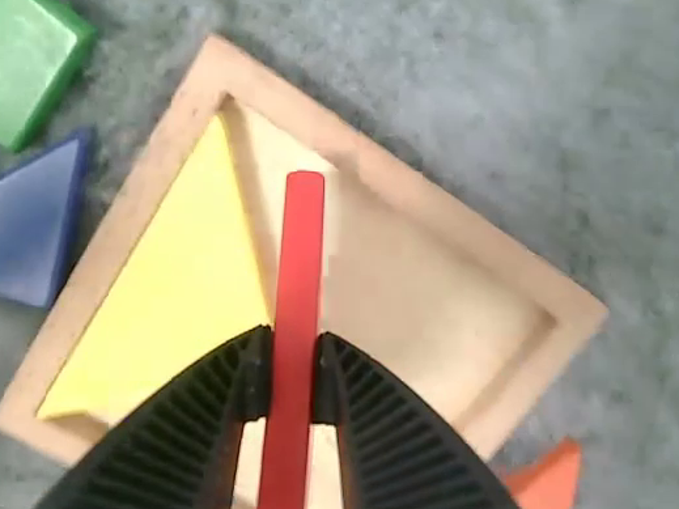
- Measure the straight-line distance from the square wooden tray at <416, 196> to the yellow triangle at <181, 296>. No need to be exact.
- 7 cm
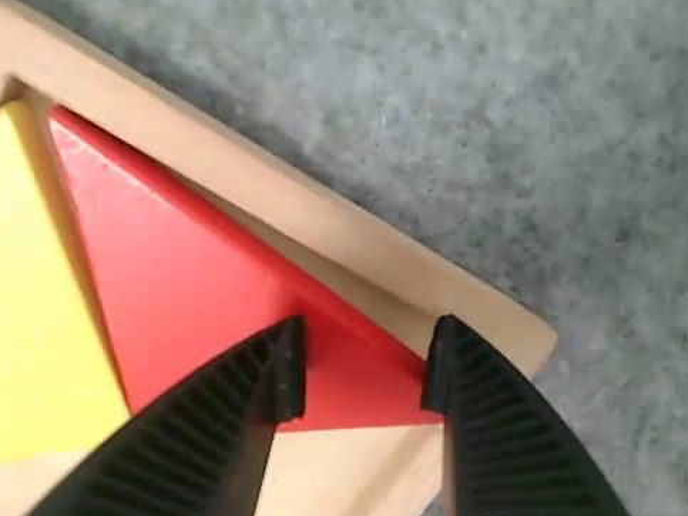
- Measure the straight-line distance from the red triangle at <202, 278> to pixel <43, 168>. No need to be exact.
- 4 cm
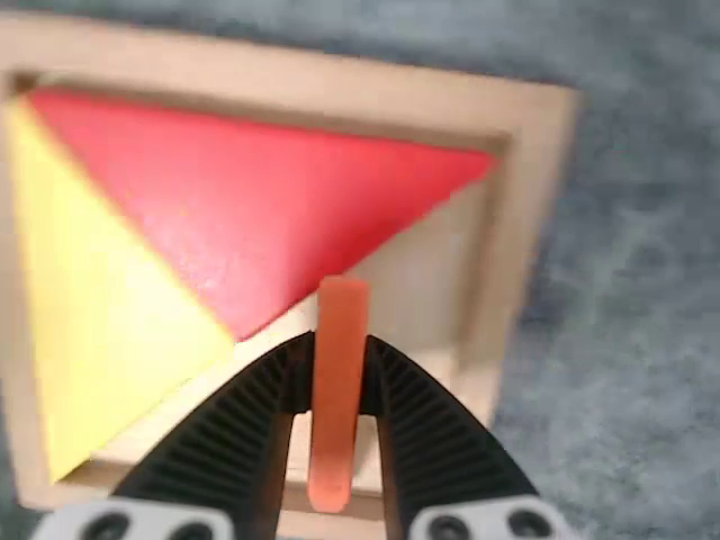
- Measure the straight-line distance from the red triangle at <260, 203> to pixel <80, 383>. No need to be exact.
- 7 cm
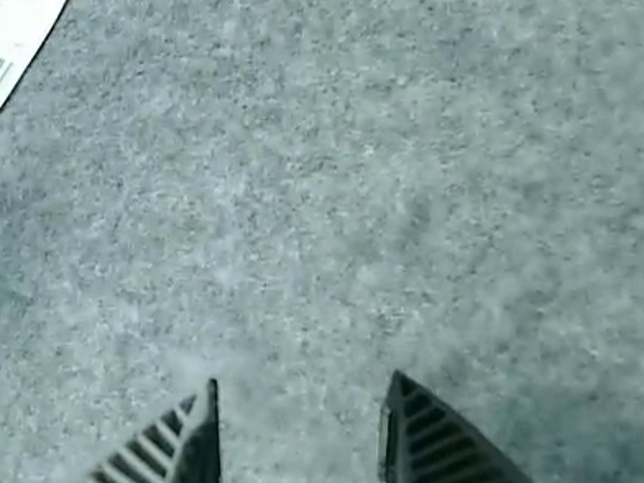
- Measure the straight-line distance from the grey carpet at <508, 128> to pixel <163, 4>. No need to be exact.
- 13 cm
